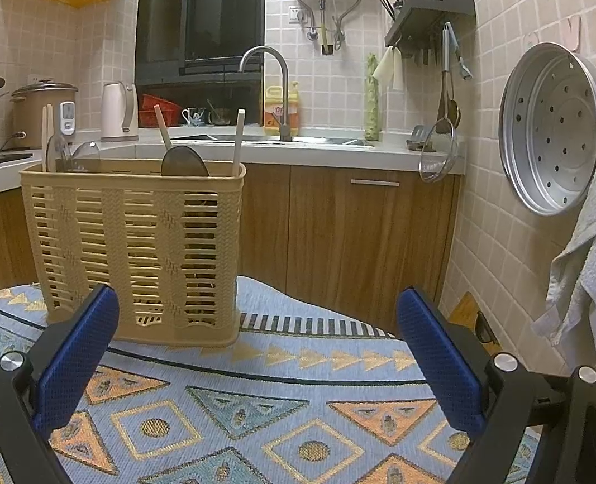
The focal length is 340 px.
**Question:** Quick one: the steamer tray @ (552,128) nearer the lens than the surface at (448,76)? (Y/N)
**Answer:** Y

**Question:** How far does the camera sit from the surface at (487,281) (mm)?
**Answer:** 739 mm

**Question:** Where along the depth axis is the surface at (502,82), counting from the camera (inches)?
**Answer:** 24.6 in

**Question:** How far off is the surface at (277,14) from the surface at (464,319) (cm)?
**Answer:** 143.6 cm

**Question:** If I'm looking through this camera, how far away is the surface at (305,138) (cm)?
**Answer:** 143.5 cm

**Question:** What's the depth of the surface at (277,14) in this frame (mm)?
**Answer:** 1322 mm

